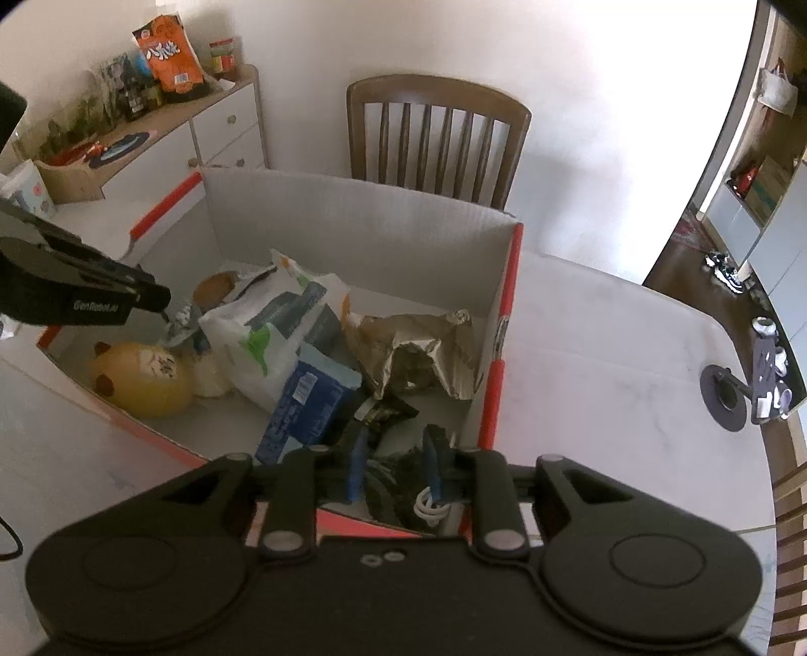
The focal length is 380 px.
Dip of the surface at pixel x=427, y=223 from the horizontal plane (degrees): 87 deg
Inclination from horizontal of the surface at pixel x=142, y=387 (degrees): 70 deg
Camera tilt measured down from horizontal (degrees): 52 deg
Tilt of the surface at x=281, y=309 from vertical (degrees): 74 deg
